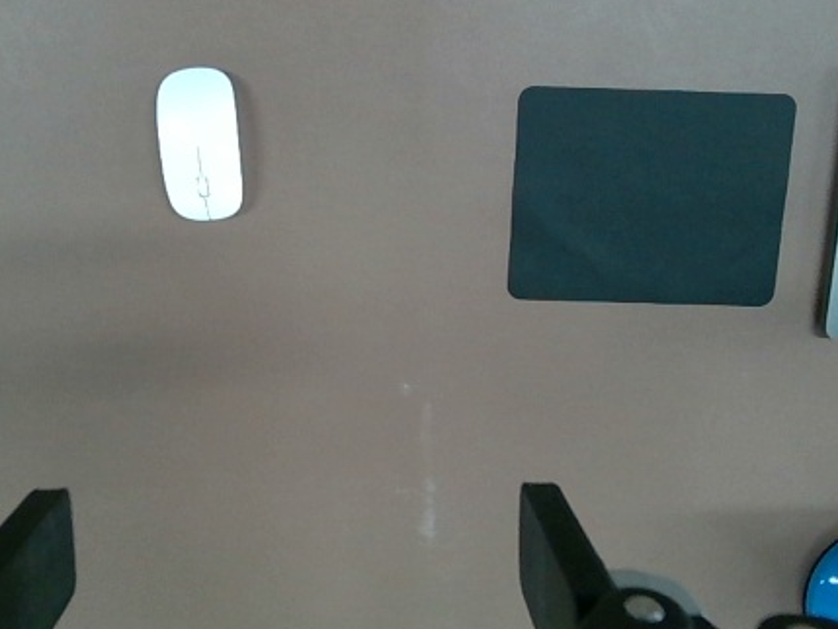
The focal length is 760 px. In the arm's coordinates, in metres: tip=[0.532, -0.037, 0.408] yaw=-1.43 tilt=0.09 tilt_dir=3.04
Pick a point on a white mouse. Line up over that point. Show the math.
White mouse: at (196, 108)
Spot straight below the gripper: (346, 200)
Error right in the picture: about -0.108 m
Error up in the picture: about 0.071 m
Picture right, in the arm's axes = (cos(yaw), sin(yaw)) = (cos(-1.43), sin(-1.43)) = (0.140, -0.990)
Picture up, in the arm's axes = (-sin(yaw), cos(yaw)) = (0.990, 0.140)
Move = error right * picture right + error up * picture up = -0.108 * (0.140, -0.990) + 0.071 * (0.990, 0.140) = (0.055, 0.117) m
New position = tip + move = (0.532, -0.037) + (0.055, 0.117) = (0.587, 0.080) m
Length of the move = sqrt(0.055^2 + 0.117^2) = 0.129 m
Lined up already (within 0.02 m)? 0.129 >= 0.02, so no
